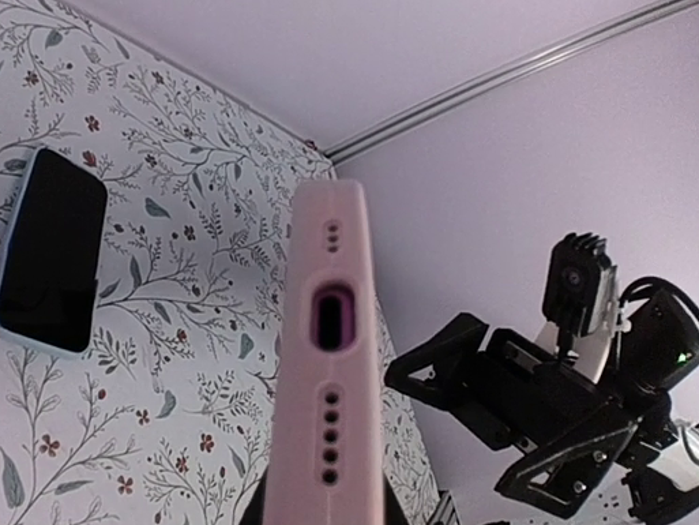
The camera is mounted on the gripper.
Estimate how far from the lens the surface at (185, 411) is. 34.6 cm from the camera.
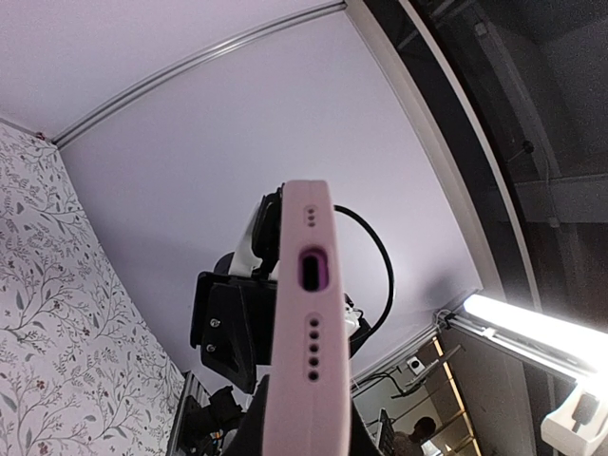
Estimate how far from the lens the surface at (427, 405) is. 386.7 cm from the camera.
